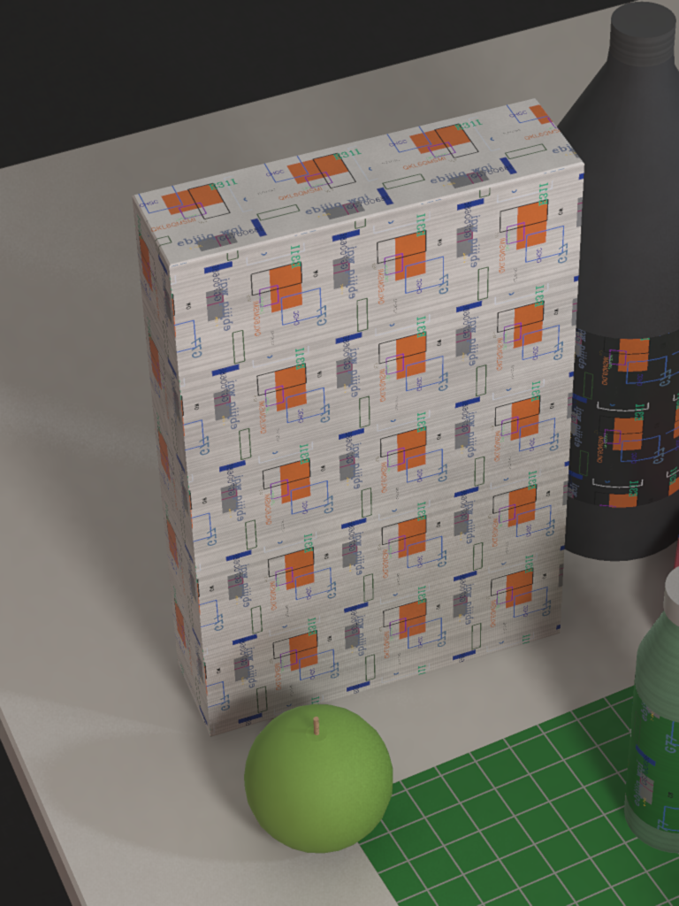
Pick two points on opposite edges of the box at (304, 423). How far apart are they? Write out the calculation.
Physical size ≈ 19.7 cm
Edges: (155, 438), (571, 398)
Size in pixels = √((571 − 155)² + (438 − 398)²) = 418 px
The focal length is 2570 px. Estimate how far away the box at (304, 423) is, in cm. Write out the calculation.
Distance from the camera = focal length × physical size / size in pixels = 2570 × 19.7 / 418 = 121.1 cm
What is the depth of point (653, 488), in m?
1.33
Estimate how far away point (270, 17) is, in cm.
283.6
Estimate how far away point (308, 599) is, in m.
1.24
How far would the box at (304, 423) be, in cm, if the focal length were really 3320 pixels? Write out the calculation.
Distance from the camera = focal length × physical size / size in pixels = 3320 × 19.7 / 418 = 156.5 cm
